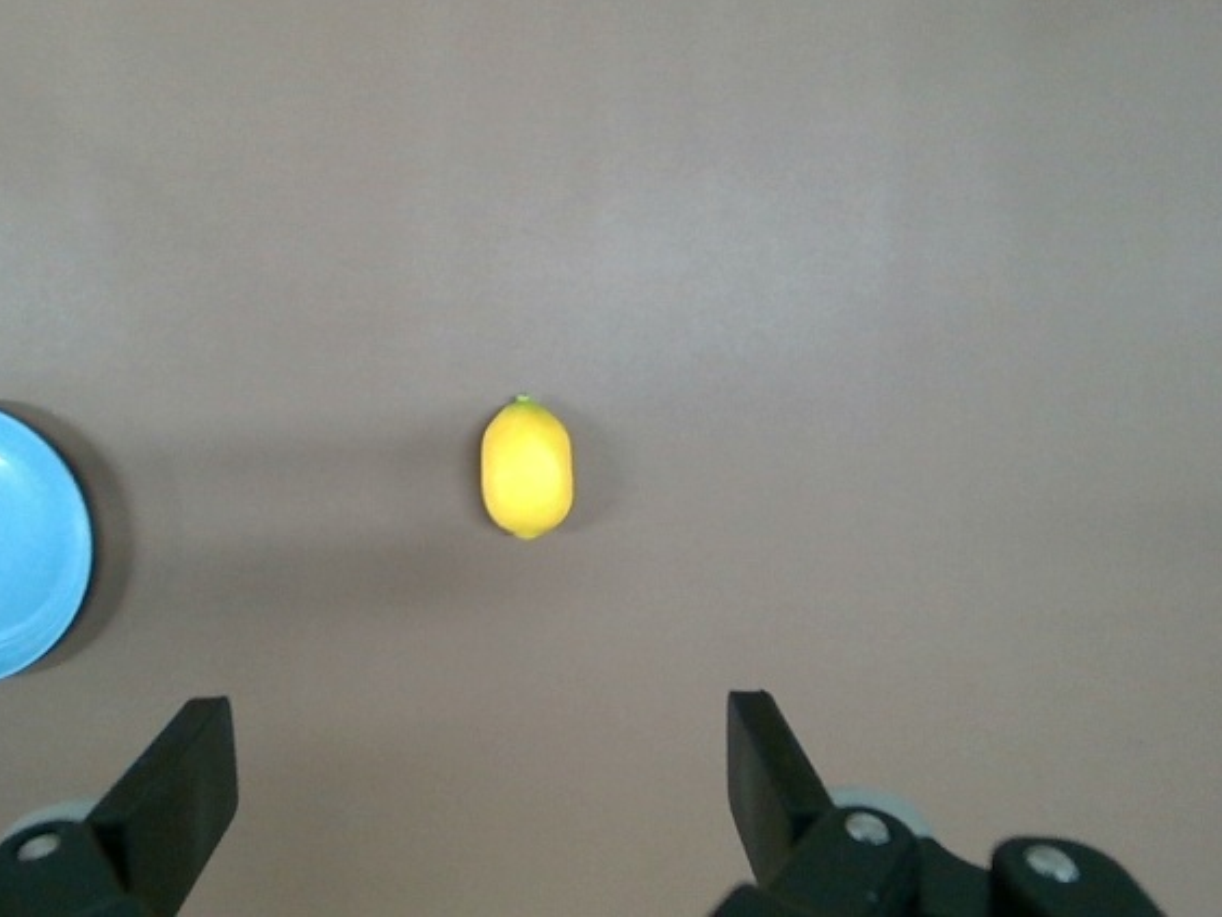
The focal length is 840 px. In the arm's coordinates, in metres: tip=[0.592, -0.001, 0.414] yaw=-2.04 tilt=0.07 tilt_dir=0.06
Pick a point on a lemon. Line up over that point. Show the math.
Lemon: at (525, 449)
Going straight down, the gripper lands at: (535, 464)
Gap right in the picture ≈ -0.006 m
Gap up in the picture ≈ 0.008 m
Picture right, in the arm's axes = (cos(yaw), sin(yaw)) = (cos(-2.04), sin(-2.04)) = (-0.452, -0.892)
Picture up, in the arm's axes = (-sin(yaw), cos(yaw)) = (0.892, -0.452)
Move = gap right × picture right + gap up × picture up = -0.006 × (-0.452, -0.892) + 0.008 × (0.892, -0.452) = (0.010, 0.002) m
Target = tip + move = (0.592, -0.001) + (0.010, 0.002) = (0.602, 0.001) m
Length of the move = √(0.010² + 0.002²) = 0.010 m
Lined up before moving (within 0.02 m)? 0.010 < 0.02, so yes
